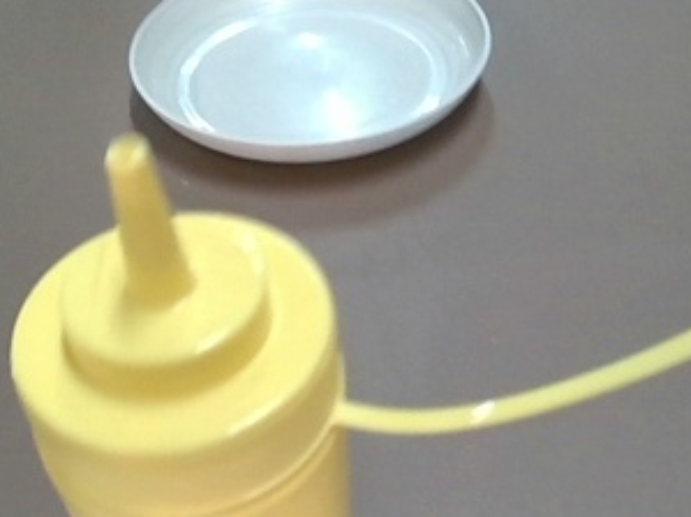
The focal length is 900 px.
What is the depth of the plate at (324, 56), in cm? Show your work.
True size ~ 19.6 cm
Edges: (130, 56), (488, 56)
Size in pixels = 488 - 130 = 358 px
Distance from the camera = focal length * true size / size in pixels = 900 * 19.6 / 358 = 49.3 cm
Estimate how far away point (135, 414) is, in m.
0.146
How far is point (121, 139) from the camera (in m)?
0.480
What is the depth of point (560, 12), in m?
0.535
